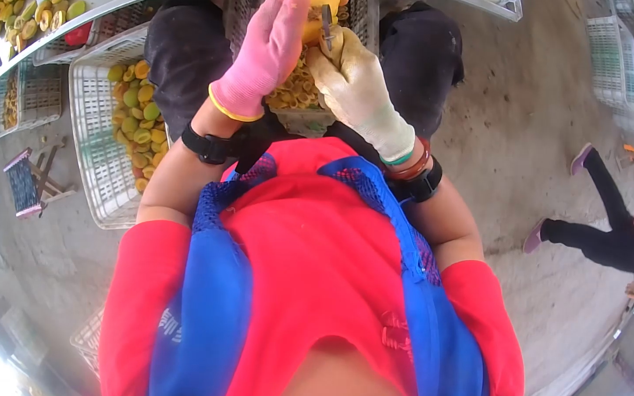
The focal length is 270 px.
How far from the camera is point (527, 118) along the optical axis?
0.867 meters

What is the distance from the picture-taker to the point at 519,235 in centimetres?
103.7

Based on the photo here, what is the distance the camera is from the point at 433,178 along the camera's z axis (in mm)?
296

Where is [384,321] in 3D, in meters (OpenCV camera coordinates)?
(0.055, 0.101, 0.199)

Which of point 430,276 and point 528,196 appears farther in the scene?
point 528,196

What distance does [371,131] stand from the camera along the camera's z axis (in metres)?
0.264

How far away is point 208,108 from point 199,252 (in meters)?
0.155

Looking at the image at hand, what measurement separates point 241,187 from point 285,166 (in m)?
0.080

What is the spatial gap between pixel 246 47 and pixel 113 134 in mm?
778

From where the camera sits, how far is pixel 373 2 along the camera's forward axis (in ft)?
1.615

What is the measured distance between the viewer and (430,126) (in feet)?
1.396

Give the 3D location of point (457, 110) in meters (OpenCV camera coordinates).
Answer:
(0.518, -0.323, 0.853)

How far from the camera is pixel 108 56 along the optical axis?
0.556 metres

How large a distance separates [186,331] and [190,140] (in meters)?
0.206

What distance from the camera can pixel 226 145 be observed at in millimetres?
287

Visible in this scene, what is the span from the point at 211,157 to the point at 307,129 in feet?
1.913

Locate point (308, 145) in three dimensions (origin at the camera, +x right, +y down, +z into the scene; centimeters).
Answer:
(-1.3, -8.3, 42.2)

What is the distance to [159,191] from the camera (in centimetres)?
28.9

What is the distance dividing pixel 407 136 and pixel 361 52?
10.2cm
